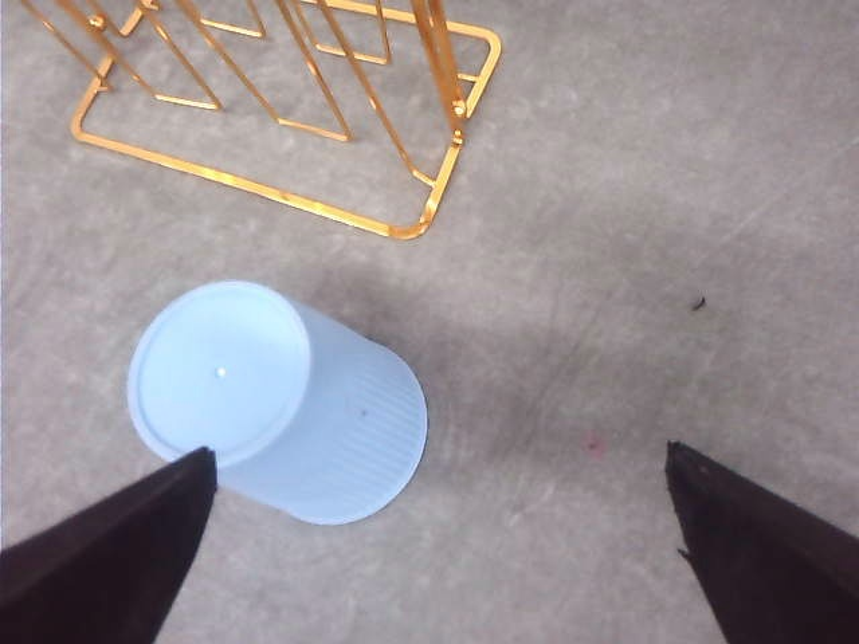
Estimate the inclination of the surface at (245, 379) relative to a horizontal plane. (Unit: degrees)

roughly 2 degrees

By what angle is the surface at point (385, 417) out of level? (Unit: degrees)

roughly 84 degrees

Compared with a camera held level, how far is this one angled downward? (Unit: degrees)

roughly 69 degrees

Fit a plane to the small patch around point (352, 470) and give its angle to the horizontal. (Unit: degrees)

roughly 84 degrees

